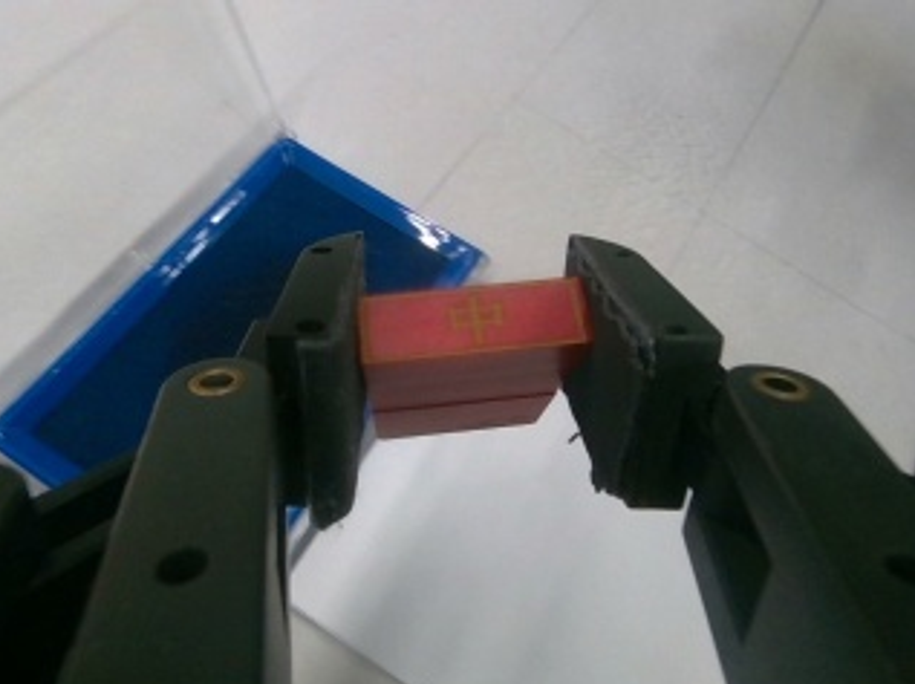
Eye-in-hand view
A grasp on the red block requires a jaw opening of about three centimetres.
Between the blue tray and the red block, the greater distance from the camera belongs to the blue tray.
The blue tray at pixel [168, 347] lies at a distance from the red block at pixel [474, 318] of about twelve centimetres.
